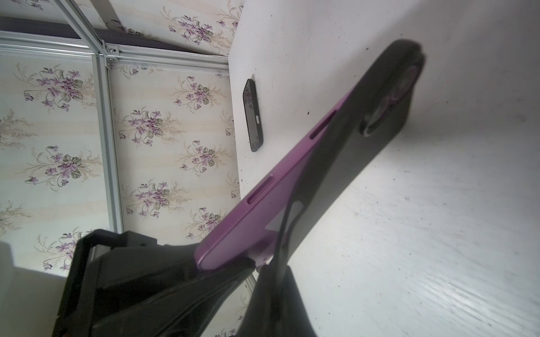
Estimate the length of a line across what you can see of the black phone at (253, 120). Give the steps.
Physical size ≈ 15.8 cm
Edge pixels: (247, 80), (258, 149)
Apparent size = √((258 - 247)² + (149 - 80)²) = 70 px
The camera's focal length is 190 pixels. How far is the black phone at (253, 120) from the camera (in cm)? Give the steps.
Depth = focal length · physical size / apparent size = 190 · 15.8 / 70 = 42.9 cm
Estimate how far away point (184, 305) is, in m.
0.097
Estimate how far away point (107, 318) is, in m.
0.096
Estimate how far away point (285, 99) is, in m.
0.299
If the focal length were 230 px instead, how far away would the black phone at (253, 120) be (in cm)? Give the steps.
Depth = focal length · physical size / apparent size = 230 · 15.8 / 70 = 51.9 cm
